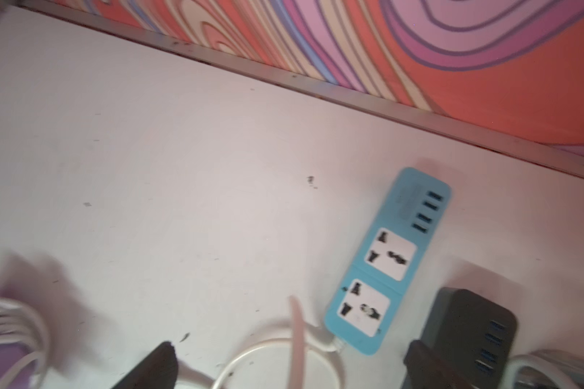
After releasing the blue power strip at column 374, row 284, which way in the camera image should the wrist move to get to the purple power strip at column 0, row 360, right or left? Left.
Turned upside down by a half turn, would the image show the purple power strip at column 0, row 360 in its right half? Yes.
